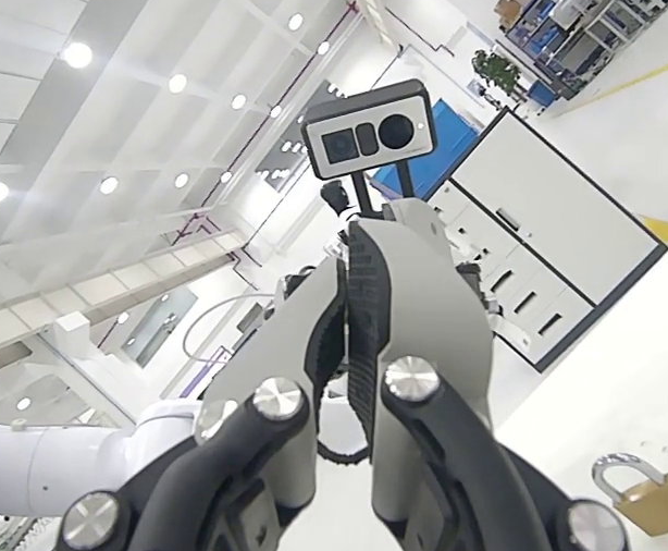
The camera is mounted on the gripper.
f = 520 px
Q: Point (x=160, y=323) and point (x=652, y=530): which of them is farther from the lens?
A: That's point (x=160, y=323).
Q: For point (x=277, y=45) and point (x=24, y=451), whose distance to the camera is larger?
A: Point (x=277, y=45) is further.
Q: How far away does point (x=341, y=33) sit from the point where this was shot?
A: Roughly 646 centimetres.
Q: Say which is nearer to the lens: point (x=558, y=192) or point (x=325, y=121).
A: Point (x=325, y=121) sits closer.
